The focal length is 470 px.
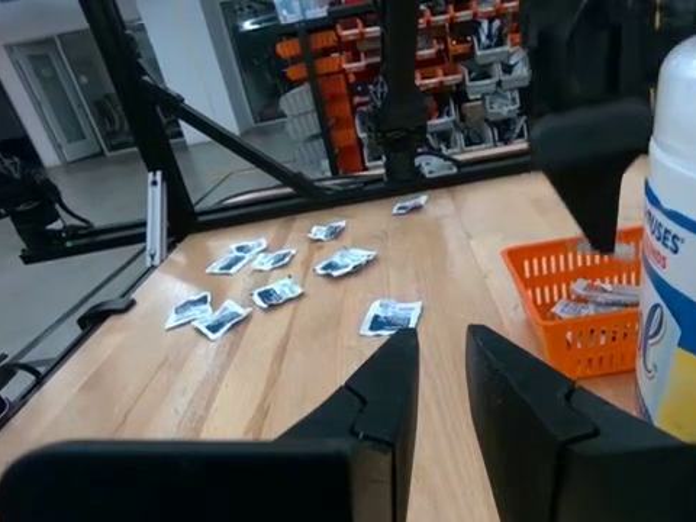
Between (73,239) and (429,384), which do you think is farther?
(73,239)

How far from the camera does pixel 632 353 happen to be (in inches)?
10.99

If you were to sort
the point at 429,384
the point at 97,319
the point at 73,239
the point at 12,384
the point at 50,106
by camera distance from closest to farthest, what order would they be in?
1. the point at 429,384
2. the point at 12,384
3. the point at 97,319
4. the point at 73,239
5. the point at 50,106

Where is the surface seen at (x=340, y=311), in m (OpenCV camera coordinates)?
(-0.006, 0.048, 0.452)

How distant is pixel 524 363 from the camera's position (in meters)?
0.080

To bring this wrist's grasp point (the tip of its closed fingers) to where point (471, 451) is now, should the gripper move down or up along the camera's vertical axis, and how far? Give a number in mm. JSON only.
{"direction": "down", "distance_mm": 94}

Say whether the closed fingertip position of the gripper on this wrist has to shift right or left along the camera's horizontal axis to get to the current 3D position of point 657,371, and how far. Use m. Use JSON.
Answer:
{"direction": "right", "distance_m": 0.067}

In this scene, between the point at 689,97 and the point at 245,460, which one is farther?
the point at 689,97

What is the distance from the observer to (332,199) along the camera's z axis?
74.5 cm

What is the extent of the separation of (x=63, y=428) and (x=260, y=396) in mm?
161

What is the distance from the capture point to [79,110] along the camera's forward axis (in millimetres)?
5035

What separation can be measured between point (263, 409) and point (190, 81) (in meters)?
5.167

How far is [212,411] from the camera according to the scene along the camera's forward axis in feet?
1.190

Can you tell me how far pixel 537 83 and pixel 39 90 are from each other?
5.816 metres

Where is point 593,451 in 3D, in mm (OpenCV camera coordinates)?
(28, 22, 51)

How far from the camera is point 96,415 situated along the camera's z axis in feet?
1.288

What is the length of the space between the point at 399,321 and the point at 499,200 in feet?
0.969

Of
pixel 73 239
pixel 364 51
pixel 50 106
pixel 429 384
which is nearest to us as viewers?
pixel 429 384

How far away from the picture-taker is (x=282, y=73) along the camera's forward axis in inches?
130.20

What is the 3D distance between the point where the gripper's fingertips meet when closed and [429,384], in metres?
0.237

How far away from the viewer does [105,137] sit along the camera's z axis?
16.851 ft

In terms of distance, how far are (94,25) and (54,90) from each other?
204.05 inches

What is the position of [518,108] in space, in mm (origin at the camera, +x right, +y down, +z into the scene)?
(829, -742, 2213)

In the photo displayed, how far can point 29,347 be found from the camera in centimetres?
240.0

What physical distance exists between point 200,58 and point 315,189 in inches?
185.45

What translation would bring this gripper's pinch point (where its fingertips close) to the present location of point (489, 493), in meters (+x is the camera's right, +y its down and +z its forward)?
(0.055, 0.105, 0.136)

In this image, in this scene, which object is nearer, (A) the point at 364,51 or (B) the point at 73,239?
(B) the point at 73,239
